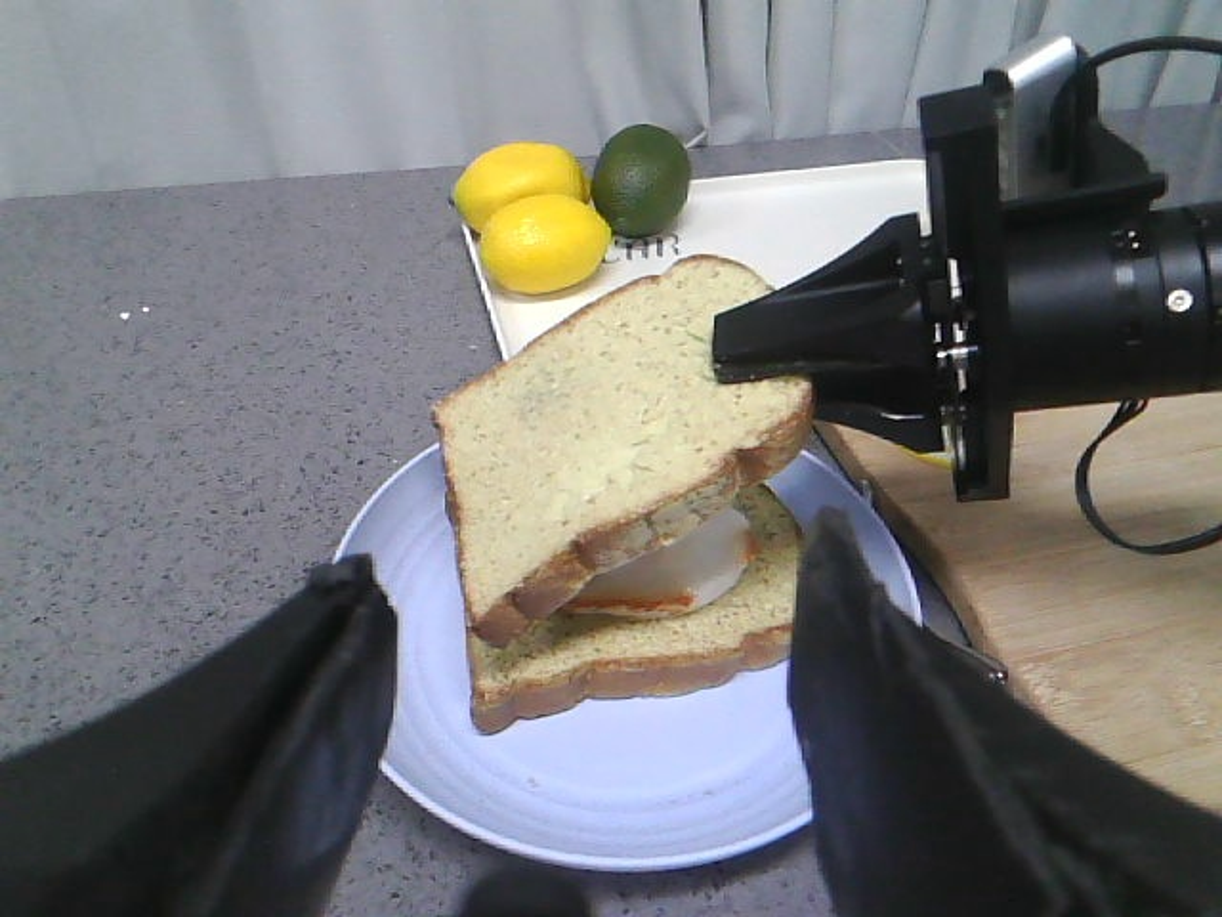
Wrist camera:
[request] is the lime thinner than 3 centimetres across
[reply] No.
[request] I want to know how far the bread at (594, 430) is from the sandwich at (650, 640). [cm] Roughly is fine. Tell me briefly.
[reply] That's roughly 9 centimetres.
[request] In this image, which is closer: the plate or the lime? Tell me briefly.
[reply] The plate is nearer.
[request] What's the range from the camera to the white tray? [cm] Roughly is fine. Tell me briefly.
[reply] It's roughly 67 centimetres from the lens.
